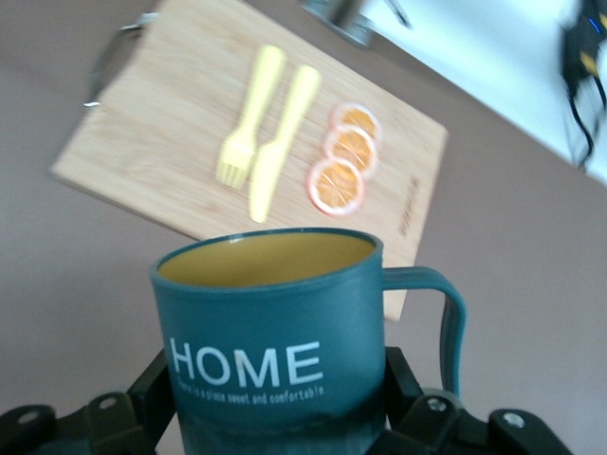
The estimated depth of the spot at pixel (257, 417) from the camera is 10.2 centimeters.
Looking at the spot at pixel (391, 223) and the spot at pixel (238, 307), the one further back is the spot at pixel (391, 223).
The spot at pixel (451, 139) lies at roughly 45.5 centimeters from the camera.
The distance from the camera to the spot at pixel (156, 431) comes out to 12.7 centimeters.
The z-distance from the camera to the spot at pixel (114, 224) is 29.9 centimeters.
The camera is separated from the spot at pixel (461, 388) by 38.7 centimeters.
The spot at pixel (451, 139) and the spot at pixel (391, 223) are 16.1 centimeters apart.
